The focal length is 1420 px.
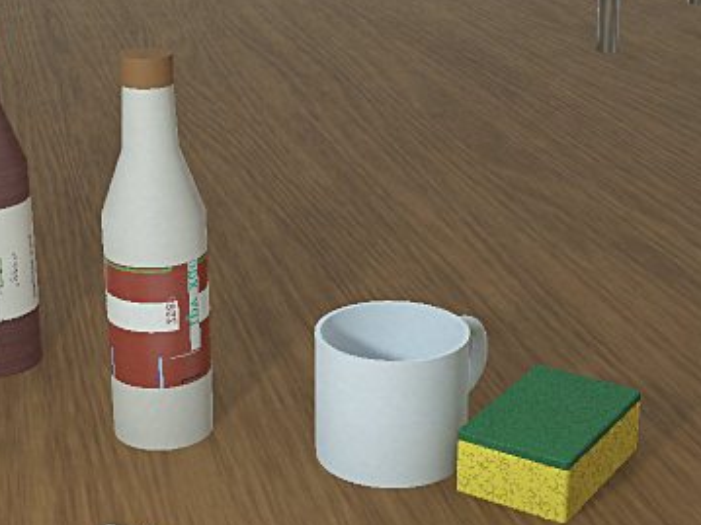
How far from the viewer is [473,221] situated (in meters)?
1.219

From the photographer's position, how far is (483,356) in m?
0.869

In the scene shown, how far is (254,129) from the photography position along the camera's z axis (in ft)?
4.898

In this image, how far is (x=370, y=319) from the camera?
851 mm

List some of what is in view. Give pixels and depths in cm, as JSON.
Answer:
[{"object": "sponge", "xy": [547, 442], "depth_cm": 76.8}, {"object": "mug", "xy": [393, 401], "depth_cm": 77.9}]

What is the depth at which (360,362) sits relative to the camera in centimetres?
77.5

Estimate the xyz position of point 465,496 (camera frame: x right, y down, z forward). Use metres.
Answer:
(0.063, 0.129, 0.790)

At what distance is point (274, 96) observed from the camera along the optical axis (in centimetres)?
162.5

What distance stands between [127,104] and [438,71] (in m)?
0.996

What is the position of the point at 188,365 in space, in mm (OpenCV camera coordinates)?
(-94, 60, 825)

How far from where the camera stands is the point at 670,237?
1.182 m

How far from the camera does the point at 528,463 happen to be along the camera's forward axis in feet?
2.498
